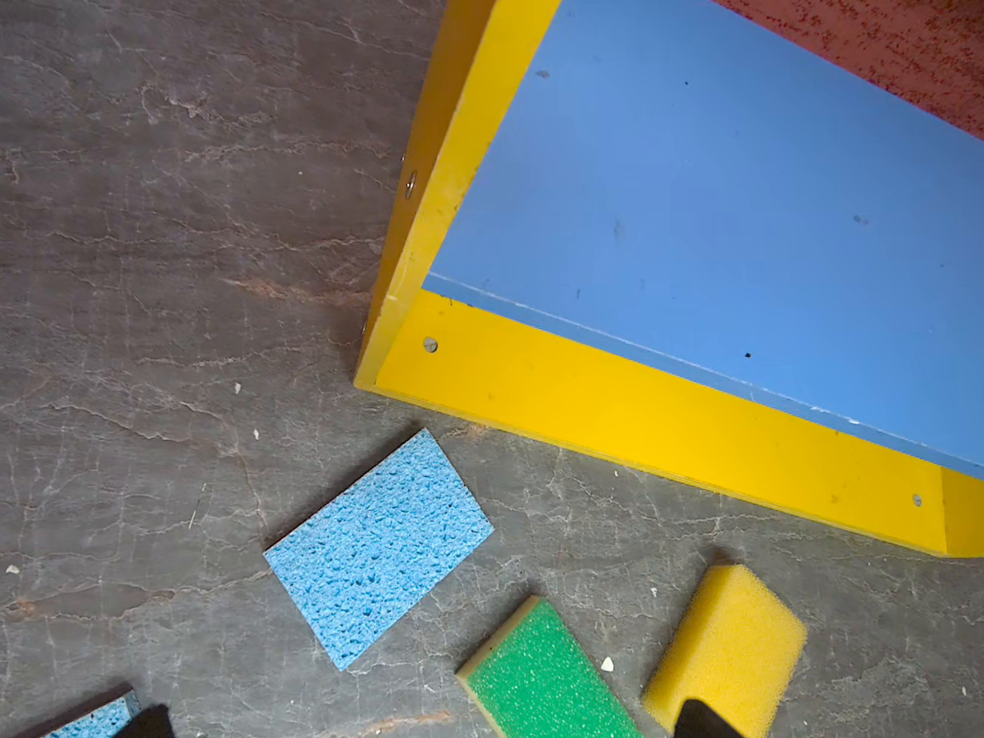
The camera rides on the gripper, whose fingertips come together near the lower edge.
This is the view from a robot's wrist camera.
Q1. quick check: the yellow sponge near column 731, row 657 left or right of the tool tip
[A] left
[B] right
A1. [B]

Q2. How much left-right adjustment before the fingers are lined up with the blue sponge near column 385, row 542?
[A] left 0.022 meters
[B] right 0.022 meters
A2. [A]

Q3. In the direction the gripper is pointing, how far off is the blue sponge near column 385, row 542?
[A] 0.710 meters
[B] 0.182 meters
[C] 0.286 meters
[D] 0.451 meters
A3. [B]

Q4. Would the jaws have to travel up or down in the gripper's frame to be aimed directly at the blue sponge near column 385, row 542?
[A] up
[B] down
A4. [B]

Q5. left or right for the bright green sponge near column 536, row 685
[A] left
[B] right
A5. [B]

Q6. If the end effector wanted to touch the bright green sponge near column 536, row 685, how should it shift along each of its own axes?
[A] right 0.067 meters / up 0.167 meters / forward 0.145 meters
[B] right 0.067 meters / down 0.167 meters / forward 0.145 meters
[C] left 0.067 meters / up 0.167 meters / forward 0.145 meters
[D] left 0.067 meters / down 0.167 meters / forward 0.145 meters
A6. [B]

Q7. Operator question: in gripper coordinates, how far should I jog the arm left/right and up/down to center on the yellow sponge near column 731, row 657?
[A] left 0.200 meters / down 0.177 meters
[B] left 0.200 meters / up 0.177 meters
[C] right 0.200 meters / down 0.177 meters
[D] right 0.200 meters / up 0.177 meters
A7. [C]

